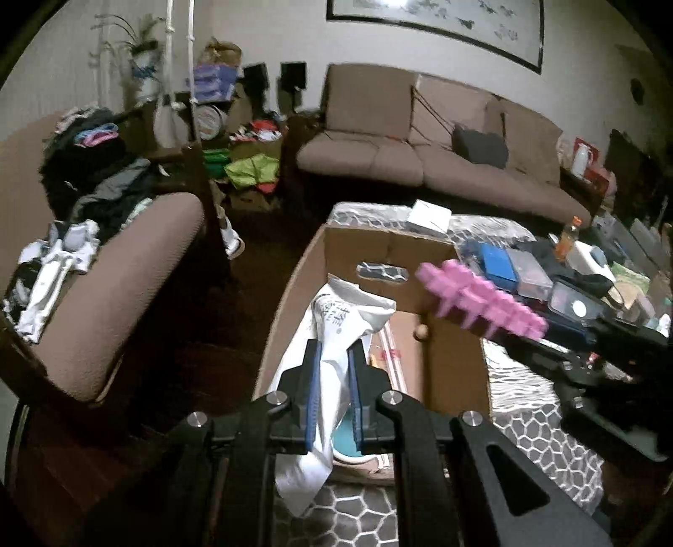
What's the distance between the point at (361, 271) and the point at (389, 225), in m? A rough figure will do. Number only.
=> 0.28
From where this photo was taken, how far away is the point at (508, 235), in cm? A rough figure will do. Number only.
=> 66
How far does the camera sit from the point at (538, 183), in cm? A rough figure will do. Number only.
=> 125
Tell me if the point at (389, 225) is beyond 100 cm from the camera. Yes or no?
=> no
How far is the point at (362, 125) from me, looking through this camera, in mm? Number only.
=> 1456
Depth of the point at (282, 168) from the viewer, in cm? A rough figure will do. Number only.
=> 131
